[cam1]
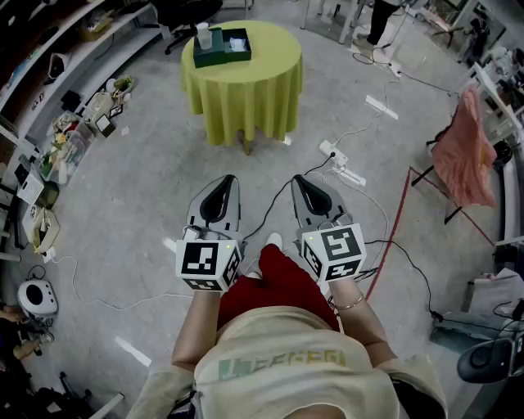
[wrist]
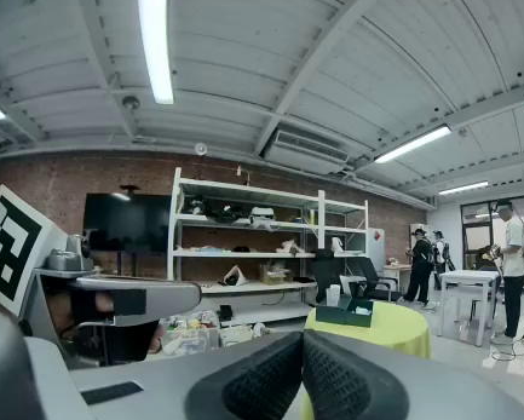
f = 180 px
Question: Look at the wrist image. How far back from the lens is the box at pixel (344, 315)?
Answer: 0.71 m

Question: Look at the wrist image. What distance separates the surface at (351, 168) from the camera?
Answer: 3.52 m

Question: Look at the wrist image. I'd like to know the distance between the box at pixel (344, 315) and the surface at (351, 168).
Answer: 3.45 m

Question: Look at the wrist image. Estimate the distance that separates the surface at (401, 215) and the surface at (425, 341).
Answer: 5.26 m

